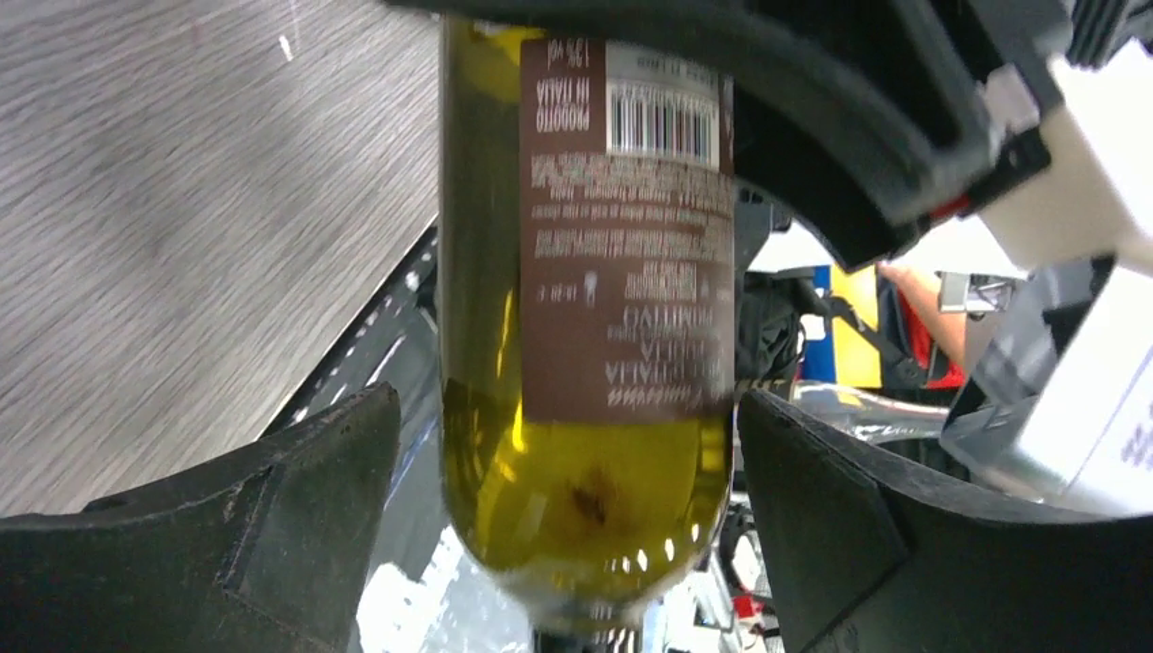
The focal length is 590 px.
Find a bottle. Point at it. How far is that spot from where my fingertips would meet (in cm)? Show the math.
Where the fingertips would meet: pixel (566, 401), depth ≈ 14.9 cm
Bottle: pixel (586, 282), depth ≈ 11.3 cm
Forward = object depth − fingertip depth = 11.3 − 14.9 = -3.6 cm
Right of the fingertips ≈ 0.4 cm
Down from the fingertips ≈ -2.7 cm
Straight-line distance = √(forward² + right² + down²) = √((-3.6)² + 0.4² + (-2.7)²) = 4.5 cm
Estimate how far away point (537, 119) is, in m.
0.11
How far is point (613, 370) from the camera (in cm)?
11.5
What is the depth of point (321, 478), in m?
0.10
